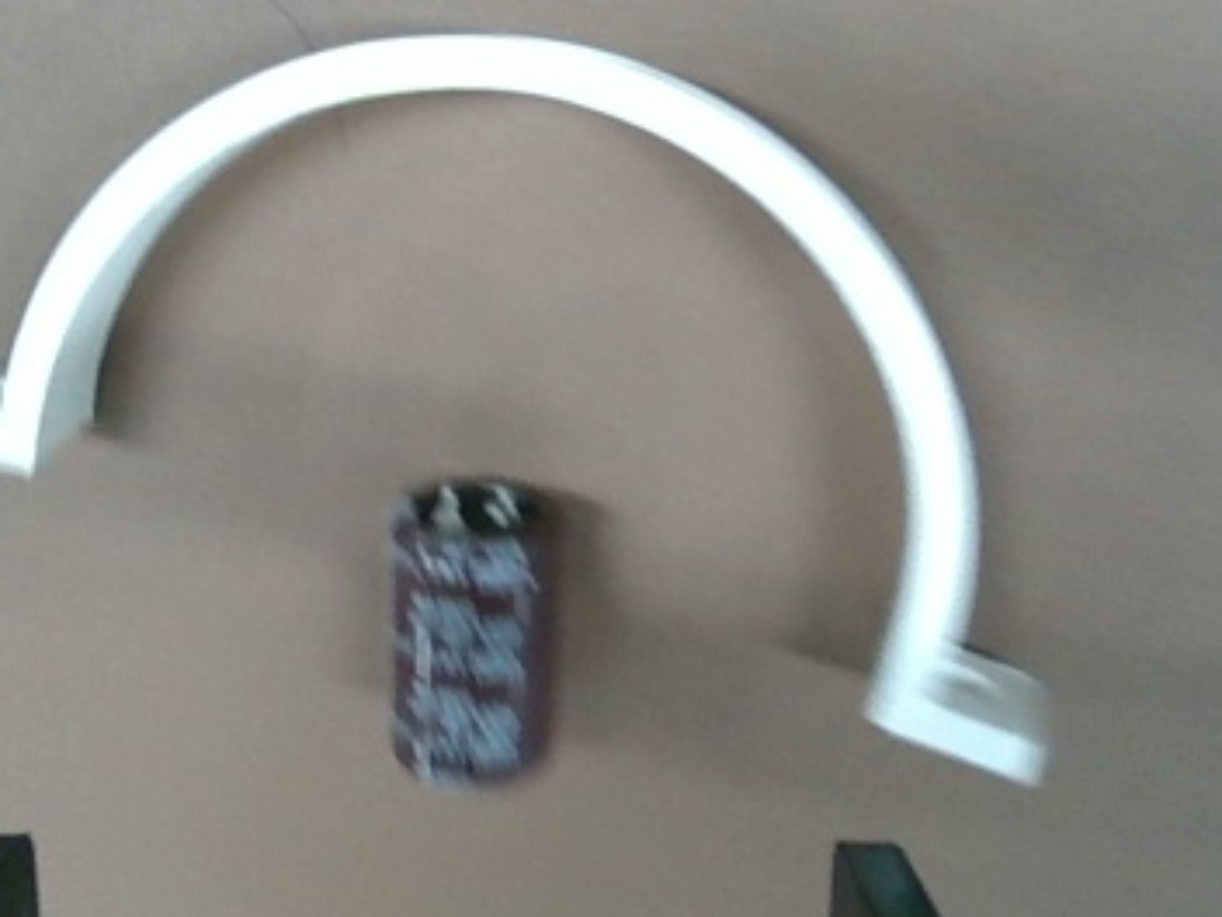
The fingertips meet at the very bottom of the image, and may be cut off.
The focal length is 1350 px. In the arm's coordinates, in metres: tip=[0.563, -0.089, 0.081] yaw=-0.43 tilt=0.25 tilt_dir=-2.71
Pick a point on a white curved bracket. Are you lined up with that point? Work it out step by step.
White curved bracket: at (942, 699)
Where the gripper would land: (514, 677)
Offset right in the image ≈ 0.069 m
Offset up in the image ≈ -0.001 m
Image right, in the arm's axes = (cos(yaw), sin(yaw)) = (cos(-0.43), sin(-0.43)) = (0.909, -0.417)
Image up, in the arm's axes = (-sin(yaw), cos(yaw)) = (0.417, 0.909)
Move = offset right × image right + offset up × image up = 0.069 × (0.909, -0.417) + (-0.001) × (0.417, 0.909) = (0.062, -0.030) m
Target = tip + move = (0.563, -0.089) + (0.062, -0.030) = (0.625, -0.119) m
Distance to move = √(0.062² + (-0.030)²) = 0.069 m
Lined up (within 0.02 m)? 0.069 ≥ 0.02, so no
